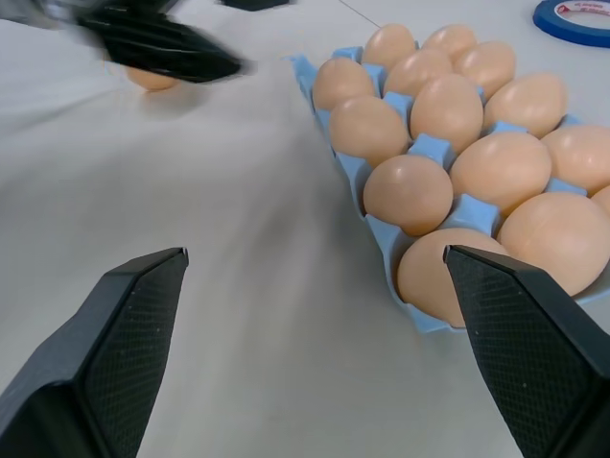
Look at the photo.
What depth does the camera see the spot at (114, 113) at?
about 0.303 m
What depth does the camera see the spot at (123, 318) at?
about 0.065 m
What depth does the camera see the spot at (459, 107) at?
about 0.218 m
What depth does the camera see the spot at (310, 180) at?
about 0.245 m
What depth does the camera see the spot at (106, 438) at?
about 0.060 m
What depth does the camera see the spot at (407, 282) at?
about 0.158 m
